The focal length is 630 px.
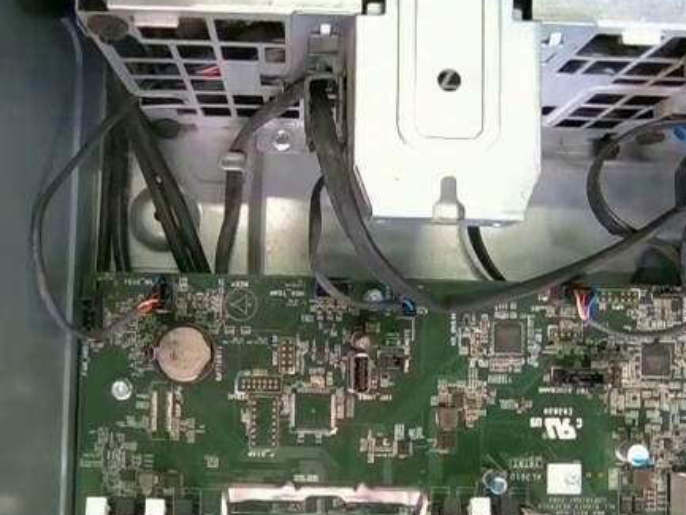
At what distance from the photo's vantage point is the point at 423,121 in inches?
6.46

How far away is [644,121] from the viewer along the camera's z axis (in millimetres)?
251

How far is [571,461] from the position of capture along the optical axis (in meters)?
0.240

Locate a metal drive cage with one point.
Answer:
[447,73]

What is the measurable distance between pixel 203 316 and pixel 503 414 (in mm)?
120

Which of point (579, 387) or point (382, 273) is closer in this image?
point (382, 273)

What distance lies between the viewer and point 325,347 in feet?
0.777

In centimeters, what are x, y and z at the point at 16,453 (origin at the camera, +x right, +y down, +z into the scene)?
(-10.0, 6.0, 18.1)

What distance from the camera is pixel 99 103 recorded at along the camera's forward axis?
239 millimetres

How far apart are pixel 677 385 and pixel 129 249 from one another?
222 millimetres

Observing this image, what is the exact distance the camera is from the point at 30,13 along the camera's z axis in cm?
19.2

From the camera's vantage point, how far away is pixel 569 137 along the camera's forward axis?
0.268m

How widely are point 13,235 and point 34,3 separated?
6.9 cm

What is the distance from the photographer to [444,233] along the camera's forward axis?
0.856 ft

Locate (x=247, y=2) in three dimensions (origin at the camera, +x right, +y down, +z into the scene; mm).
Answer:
(-25, -66, 167)

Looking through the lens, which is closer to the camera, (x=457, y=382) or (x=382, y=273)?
(x=382, y=273)

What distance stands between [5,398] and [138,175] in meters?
0.109

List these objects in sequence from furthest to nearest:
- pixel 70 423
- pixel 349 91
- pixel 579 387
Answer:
pixel 579 387
pixel 70 423
pixel 349 91
